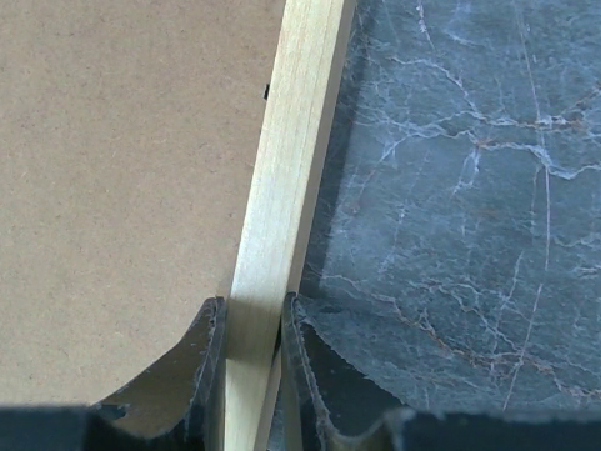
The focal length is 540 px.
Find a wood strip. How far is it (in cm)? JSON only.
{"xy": [293, 140], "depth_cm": 14.2}
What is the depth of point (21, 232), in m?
0.17
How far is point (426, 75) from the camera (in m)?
0.14
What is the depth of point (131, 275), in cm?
16.4
